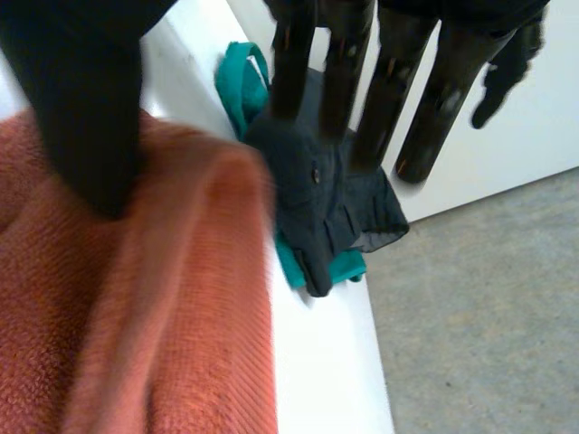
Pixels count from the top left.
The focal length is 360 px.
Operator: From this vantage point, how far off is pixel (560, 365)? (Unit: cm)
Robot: 51 centimetres
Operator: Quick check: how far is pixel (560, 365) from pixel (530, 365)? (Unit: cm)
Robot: 4 centimetres
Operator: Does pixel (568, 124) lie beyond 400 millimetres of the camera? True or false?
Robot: True
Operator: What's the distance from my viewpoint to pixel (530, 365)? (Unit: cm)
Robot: 53 centimetres
